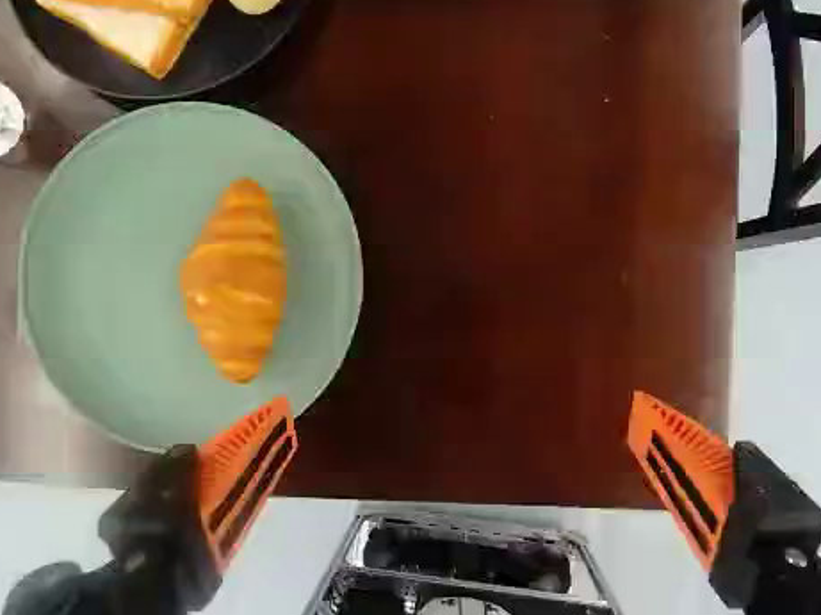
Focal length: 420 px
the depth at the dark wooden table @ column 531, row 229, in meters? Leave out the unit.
0.320
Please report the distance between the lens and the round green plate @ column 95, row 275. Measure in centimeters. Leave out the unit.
31.1
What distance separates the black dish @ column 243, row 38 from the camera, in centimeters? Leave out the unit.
31.4
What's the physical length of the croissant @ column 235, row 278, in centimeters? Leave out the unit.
13.8
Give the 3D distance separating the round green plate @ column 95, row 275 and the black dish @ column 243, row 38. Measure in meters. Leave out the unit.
0.209
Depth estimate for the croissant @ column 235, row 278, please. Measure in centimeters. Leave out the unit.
27.8
